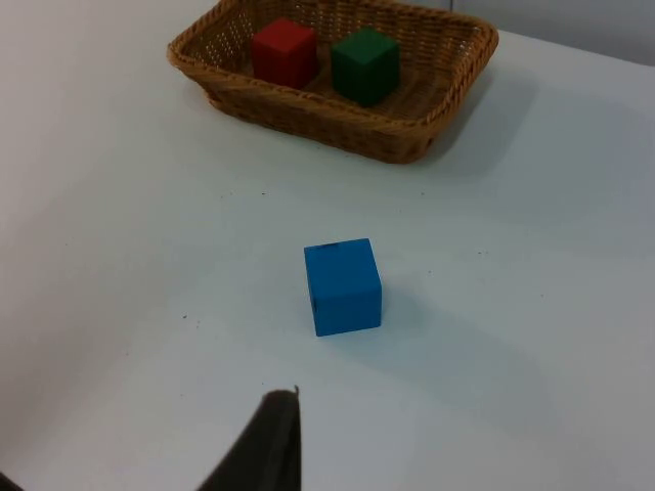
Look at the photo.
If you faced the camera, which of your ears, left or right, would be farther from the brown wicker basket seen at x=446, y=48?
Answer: right
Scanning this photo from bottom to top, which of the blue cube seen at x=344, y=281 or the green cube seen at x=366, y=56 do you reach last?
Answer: the green cube
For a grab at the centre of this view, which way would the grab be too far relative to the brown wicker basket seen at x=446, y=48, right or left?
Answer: left
